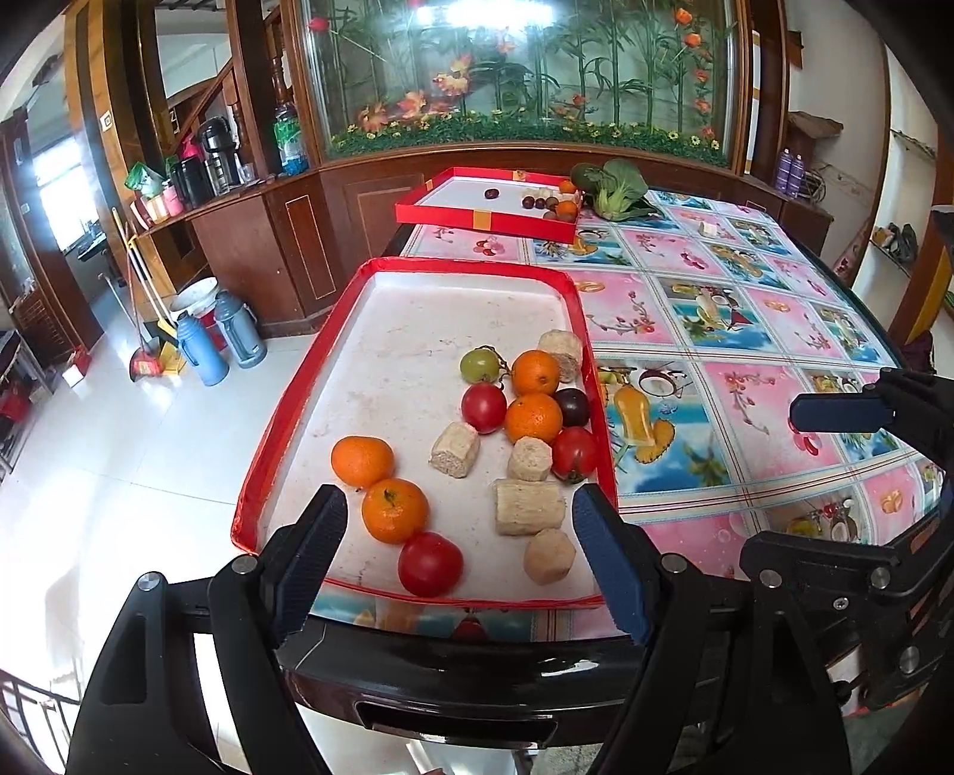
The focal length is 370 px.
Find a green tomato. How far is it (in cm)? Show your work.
Position in the image: (479, 365)
Edges: (459, 366), (499, 364)
Span in pixels = sqrt((499 - 459)^2 + (366 - 364)^2) = 40 px
Actual span ≈ 2.8 cm
Distance from the camera = focal length * actual span / span in pixels = 370 * 2.8 / 40 = 25.9 cm
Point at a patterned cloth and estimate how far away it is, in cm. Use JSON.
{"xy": [746, 334], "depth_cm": 30.4}
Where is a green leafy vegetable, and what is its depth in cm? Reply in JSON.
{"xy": [615, 185], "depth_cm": 46.7}
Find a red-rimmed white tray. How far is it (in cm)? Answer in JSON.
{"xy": [418, 316], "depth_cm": 32.8}
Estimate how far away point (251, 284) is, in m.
1.409
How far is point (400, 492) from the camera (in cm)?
17.6
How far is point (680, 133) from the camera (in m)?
1.040
